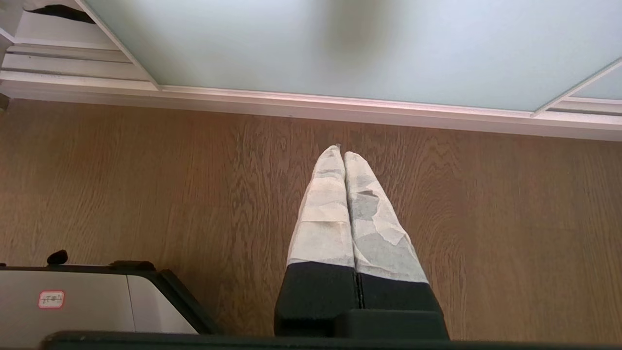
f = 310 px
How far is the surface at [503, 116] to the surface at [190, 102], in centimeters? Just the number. 71.1
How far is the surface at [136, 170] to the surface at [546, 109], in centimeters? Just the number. 94.7
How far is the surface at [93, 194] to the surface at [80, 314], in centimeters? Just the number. 37.6
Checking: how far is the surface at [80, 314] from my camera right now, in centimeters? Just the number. 41.3
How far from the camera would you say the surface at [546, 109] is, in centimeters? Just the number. 69.8
